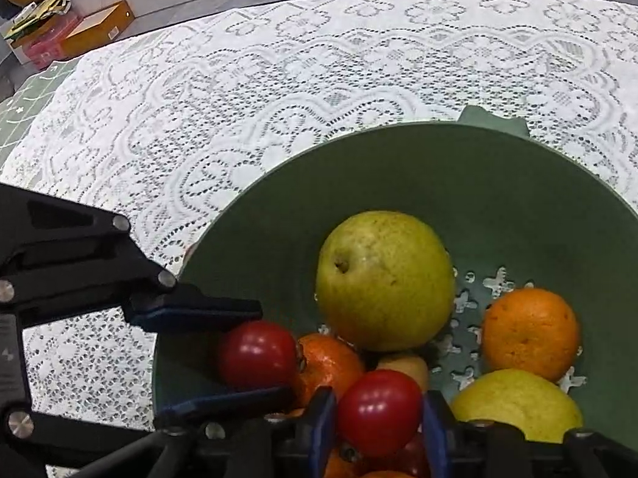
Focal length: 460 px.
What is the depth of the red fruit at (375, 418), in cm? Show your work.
Real size ~ 3.0 cm
Endpoints: (351, 445), (411, 379)
Size in pixels = sqrt((411 - 351)**2 + (445 - 379)**2) = 89 px
Distance = focal length * real size / size in pixels = 460 * 3.0 / 89 = 15.5 cm
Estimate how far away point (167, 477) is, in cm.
7.1
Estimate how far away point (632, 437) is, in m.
0.144
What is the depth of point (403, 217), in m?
0.195
